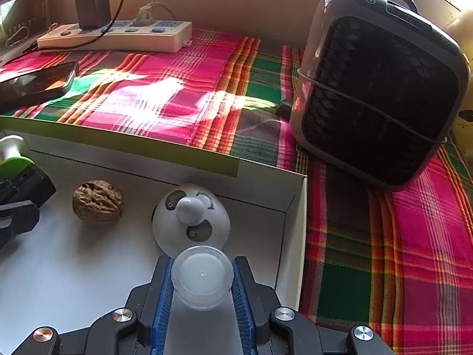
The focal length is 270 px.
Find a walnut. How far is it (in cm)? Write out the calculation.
Location: (97, 202)
Edge pixels: (98, 179), (98, 225)
Span in pixels = 225 − 179 = 46 px
Physical span ≈ 2.5 cm
Distance from the camera = focal length × physical span ÷ span in pixels = 270 × 2.5 ÷ 46 = 14.7 cm
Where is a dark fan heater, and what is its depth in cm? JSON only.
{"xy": [380, 85], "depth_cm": 12.2}
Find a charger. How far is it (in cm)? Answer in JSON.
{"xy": [92, 8], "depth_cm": 29.2}
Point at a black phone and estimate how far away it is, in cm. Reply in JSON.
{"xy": [23, 88], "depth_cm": 24.1}
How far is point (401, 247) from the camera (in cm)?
14.7
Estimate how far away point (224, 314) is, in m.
0.122
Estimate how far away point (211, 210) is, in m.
0.132
